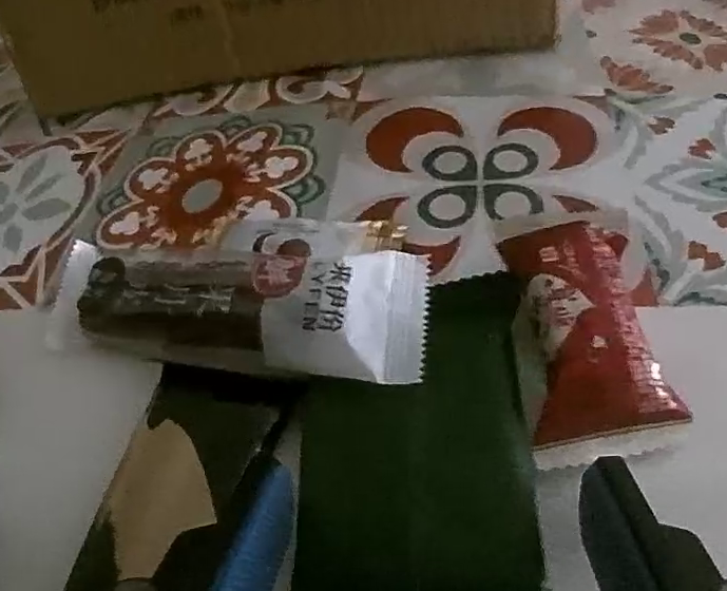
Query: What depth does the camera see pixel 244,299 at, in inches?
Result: 5.7
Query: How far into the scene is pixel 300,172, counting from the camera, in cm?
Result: 21.1
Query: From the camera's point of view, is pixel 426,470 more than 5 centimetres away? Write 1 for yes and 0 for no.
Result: 1
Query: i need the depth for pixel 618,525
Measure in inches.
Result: 3.5
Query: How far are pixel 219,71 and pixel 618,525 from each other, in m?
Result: 0.226
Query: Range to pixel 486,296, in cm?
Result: 14.8
